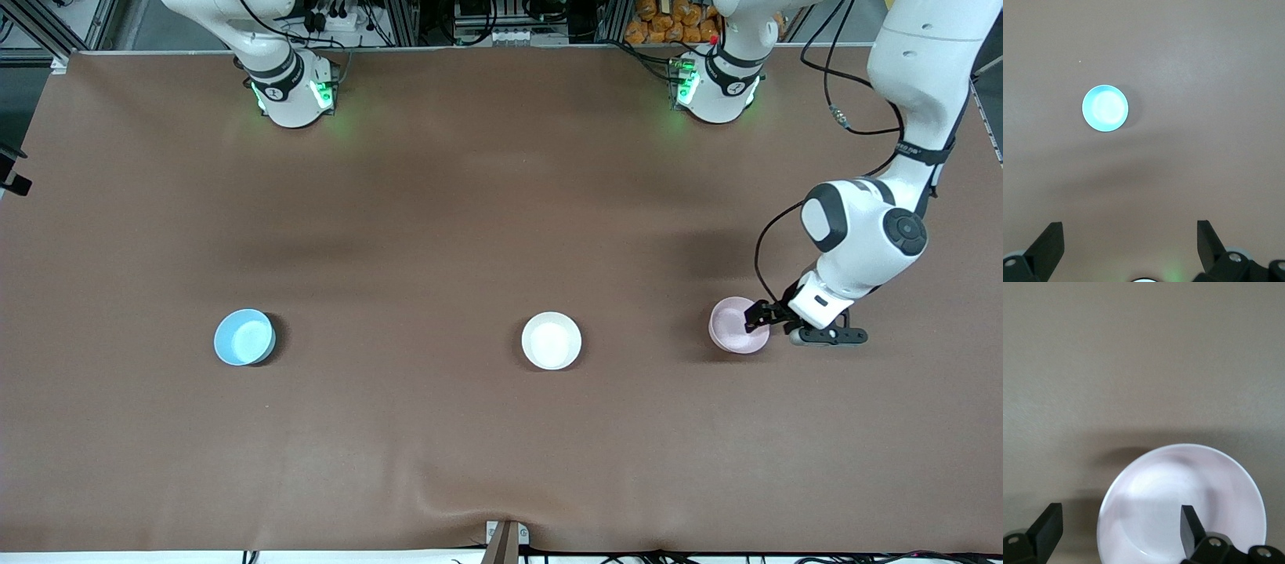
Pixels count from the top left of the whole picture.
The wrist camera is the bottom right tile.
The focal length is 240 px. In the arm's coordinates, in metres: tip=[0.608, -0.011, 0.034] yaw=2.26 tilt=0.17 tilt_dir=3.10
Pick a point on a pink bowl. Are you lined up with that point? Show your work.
Pink bowl: pixel (1208, 484)
Spot straight below the gripper: (1119, 508)
Offset right in the image ≈ 0.077 m
Offset up in the image ≈ 0.017 m
Image right, in the arm's axes = (cos(yaw), sin(yaw)) = (cos(2.26), sin(2.26)) = (-0.636, 0.772)
Image up, in the arm's axes = (-sin(yaw), cos(yaw)) = (-0.772, -0.636)
Move = offset right × image right + offset up × image up = 0.077 × (-0.636, 0.772) + 0.017 × (-0.772, -0.636) = (-0.062, 0.049) m
Target = tip + move = (0.608, -0.011) + (-0.062, 0.049) = (0.546, 0.038) m
Distance to move = √((-0.062)² + 0.049²) = 0.079 m
Lined up (within 0.02 m)? 0.079 ≥ 0.02, so no
